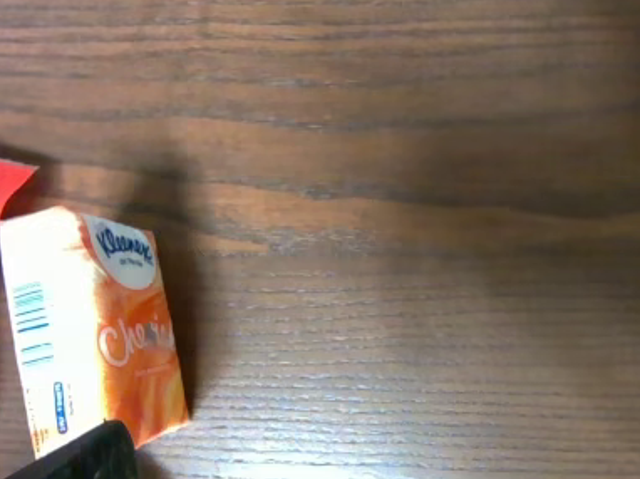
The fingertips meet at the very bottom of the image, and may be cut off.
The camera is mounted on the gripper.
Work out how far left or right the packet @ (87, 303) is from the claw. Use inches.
Left by 3.5 in
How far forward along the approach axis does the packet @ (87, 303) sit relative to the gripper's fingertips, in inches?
2.5 in
